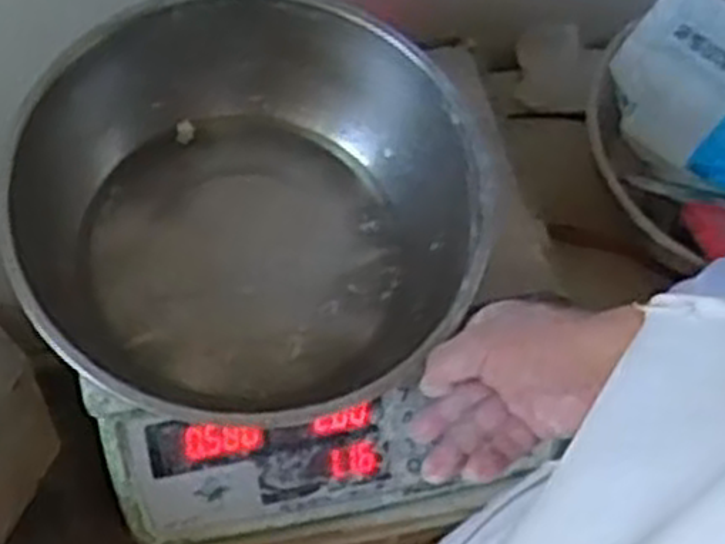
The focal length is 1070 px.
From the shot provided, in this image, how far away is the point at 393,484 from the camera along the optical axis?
2.460 ft

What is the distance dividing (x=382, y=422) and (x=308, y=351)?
84 millimetres

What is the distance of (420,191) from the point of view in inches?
28.99

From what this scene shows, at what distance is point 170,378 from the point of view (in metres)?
0.678

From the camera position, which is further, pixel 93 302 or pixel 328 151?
pixel 328 151

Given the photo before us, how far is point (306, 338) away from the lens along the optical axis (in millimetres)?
702

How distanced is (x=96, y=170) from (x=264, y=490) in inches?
9.59

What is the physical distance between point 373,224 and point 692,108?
294mm

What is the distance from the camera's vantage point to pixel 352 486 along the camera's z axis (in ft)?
2.446

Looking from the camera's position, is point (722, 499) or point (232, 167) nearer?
point (722, 499)

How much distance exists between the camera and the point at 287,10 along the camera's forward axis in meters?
0.709

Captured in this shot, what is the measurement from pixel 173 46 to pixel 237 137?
7.9cm

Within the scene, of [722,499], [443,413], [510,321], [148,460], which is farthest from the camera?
[148,460]

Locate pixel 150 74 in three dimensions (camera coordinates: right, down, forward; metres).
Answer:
(-0.142, -0.132, 0.718)

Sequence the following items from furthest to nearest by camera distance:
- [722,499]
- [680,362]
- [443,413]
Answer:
1. [443,413]
2. [680,362]
3. [722,499]

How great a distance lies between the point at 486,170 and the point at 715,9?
0.293 metres

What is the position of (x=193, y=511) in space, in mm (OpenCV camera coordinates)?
(-115, 163, 717)

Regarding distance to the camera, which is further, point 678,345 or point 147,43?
point 147,43

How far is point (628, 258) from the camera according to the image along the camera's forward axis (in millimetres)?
894

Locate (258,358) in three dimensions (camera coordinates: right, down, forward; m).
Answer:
(-0.068, 0.056, 0.697)

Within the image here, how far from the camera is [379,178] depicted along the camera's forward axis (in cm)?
75.4

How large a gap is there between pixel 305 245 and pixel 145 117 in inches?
5.51

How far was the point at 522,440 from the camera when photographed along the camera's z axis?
1.909 feet
